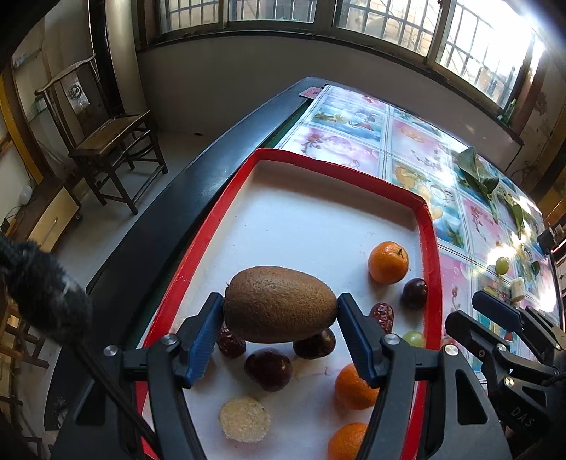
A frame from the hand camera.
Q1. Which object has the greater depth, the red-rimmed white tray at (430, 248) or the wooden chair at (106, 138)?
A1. the wooden chair

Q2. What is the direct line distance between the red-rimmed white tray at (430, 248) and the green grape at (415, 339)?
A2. ~0.093m

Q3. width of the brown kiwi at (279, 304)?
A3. ~0.038m

